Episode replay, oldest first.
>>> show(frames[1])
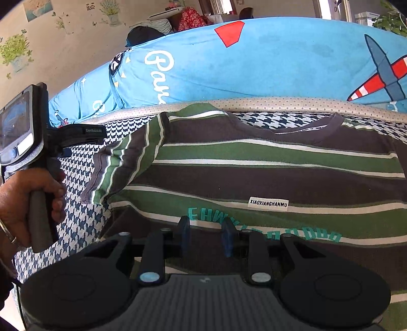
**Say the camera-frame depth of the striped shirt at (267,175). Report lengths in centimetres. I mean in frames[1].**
around 18.6 cm

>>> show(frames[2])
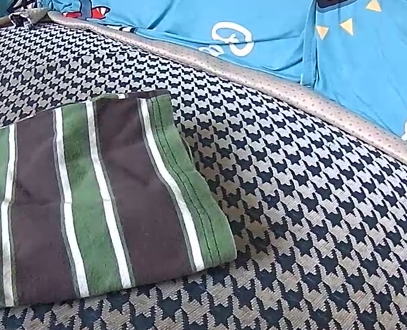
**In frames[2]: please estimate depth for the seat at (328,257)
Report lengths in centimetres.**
around 28.7 cm

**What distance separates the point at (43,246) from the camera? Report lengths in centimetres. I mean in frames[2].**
around 25.1 cm

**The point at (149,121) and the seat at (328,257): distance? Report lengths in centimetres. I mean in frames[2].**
around 18.9 cm

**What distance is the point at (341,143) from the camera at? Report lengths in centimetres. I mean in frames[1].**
around 18.2 cm

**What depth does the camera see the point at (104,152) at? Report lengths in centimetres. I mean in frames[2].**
around 33.2 cm

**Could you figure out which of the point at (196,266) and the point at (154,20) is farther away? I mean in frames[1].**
the point at (154,20)

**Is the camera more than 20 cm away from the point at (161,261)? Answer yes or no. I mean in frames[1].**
no

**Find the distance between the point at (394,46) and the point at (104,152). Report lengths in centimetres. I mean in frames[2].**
around 34.6 cm

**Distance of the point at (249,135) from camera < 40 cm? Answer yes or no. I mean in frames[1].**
yes

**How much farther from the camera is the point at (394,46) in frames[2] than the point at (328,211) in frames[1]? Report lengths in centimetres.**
28.1 cm

